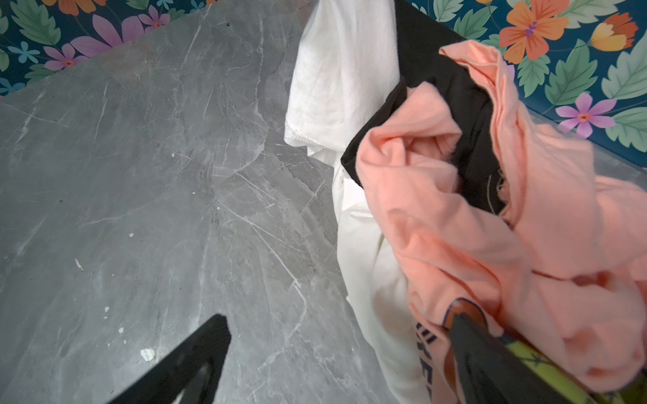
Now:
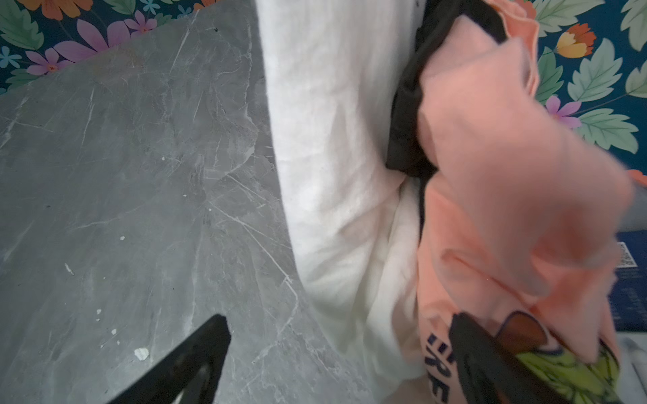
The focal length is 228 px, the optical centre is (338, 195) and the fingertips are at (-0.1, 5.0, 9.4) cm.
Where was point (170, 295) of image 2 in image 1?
[177, 295]
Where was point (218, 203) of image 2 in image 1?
[227, 201]
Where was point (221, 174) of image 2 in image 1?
[230, 171]
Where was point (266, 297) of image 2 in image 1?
[273, 300]
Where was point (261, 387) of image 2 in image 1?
[267, 395]
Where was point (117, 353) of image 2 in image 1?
[124, 353]
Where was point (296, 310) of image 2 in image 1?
[304, 316]
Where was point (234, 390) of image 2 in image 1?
[239, 397]
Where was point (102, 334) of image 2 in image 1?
[109, 332]
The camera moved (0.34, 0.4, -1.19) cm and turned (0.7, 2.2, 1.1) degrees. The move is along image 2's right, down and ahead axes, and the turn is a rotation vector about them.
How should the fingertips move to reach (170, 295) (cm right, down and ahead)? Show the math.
Same point in image 1: (177, 295)
Lens distortion: small
Without the rotation = (177, 295) rotated by (-0.7, -2.2, -1.1) degrees = (165, 305)
Shift in y = 305 - 295 = 10 px
Pixels from centre = 305 - 195 = 110 px
Depth = (focal length · move down - pixels from centre · move ahead) / shift = (228 · 0.4 - 110 · (-1.19)) / 10 = (91.2 - (-130.9)) / 10 = 222.1 / 10 = 22.2 cm
Right of the camera ≈ -16.5 cm
Down from the camera ≈ 9.2 cm
Offset = (right, down, depth) - fingertips = (-16.5, 9.2, 22.2) - (-0.1, 5.0, 9.4) = (-16.4, 4.2, 12.8) cm
If I closed now, would that point be between the fingertips? no
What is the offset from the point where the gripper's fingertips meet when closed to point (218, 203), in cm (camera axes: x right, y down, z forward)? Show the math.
Same point in image 1: (227, 201)
Lens distortion: small
Without the rotation = (227, 201) rotated by (-0.7, -2.2, -1.1) degrees = (216, 206)
Shift in y = 206 - 203 = 3 px, too small to triangulate
Depth ≈ 27.6 cm
Right of the camera = (x - centre x) · depth / focal length = (218 - 338) · 27.6 / 228 = -14.5 cm
Down from the camera = (y - centre y) · depth / focal length = (203 - 195) · 27.6 / 228 = 1.0 cm
Offset = (right, down, depth) - fingertips = (-14.5, 1.0, 27.6) - (-0.1, 5.0, 9.4) = (-14.4, -4.0, 18.2) cm
If I closed now, would that point be between the fingertips? no
